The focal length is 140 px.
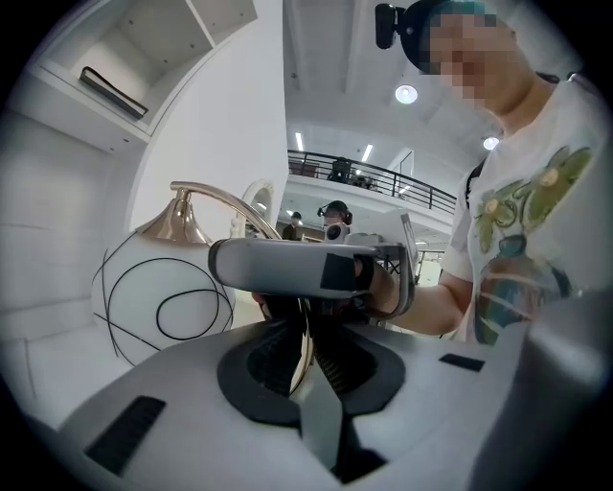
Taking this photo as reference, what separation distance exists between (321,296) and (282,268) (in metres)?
0.026

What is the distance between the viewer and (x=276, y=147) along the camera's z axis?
130.4cm

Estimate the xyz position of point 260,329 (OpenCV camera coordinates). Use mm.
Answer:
(-29, 52, 78)

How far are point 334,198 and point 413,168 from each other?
3.216 metres

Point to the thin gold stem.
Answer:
(304, 350)

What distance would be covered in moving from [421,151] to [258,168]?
574.4cm

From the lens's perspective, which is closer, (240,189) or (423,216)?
(240,189)

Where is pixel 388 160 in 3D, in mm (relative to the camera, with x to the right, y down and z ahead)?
(2977, -3093, 4478)

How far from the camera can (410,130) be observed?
335.8 centimetres

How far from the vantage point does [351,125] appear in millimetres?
3762

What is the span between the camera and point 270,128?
106.5 centimetres

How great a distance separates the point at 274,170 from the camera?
142.3 centimetres

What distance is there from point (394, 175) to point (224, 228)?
479.8 cm

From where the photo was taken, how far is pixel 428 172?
398.8cm

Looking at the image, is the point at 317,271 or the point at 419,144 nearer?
the point at 317,271

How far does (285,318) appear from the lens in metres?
0.096

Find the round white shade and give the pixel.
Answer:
(157, 308)

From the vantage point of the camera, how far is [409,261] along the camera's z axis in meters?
0.100

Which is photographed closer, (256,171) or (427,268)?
(256,171)
